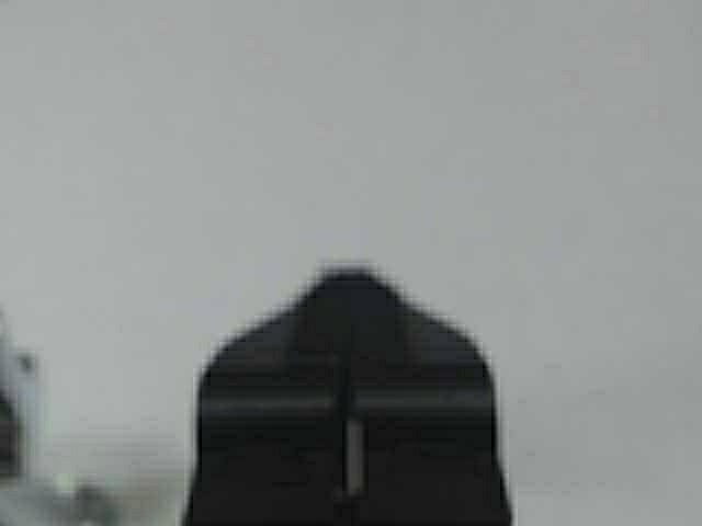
Q1. Does the camera see the spot at (123, 158) at a greater distance than the spot at (652, 487)?
A1. Yes

Q2. Please determine how far apart the spot at (625, 487) and the spot at (677, 48) are.
A2. Approx. 0.305m

Q3. Which object has the greater depth, the spot at (625, 487) or the spot at (407, 201)?
A3. The spot at (407, 201)

Q4. I need to know which is nearer the camera, the spot at (677, 48) or the spot at (672, 312).
A4. The spot at (672, 312)

Q5. distance from camera to the spot at (189, 170)?
A5. Approx. 0.454m

